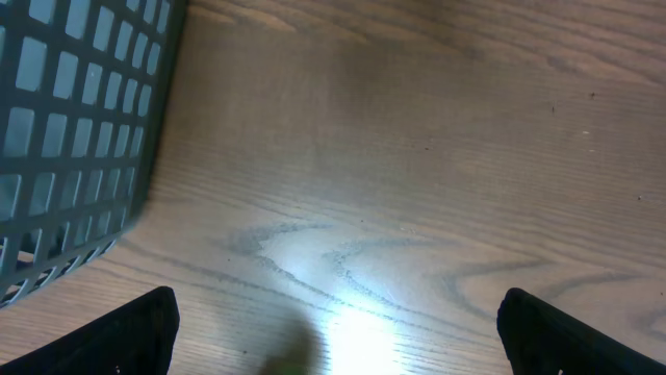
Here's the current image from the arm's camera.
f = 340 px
how much the gripper must go left-right, up-down and front-back for touching the gray basket at (88, 48)? Report lengths in cm. Number only. Positive means right and down and forward.
-15.4, -5.9, 15.6
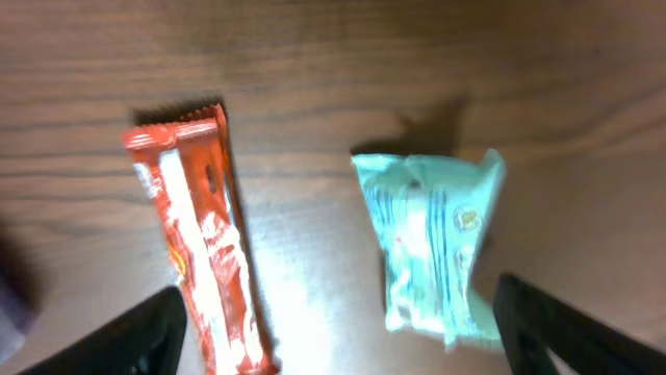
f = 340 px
how much the gripper must go left-right, up-down and front-back for touching the snack wrapper at (179, 151)? Report lengths in cm. Number only. Count right and down and forward as positive.
-8.4, -1.1, 10.5
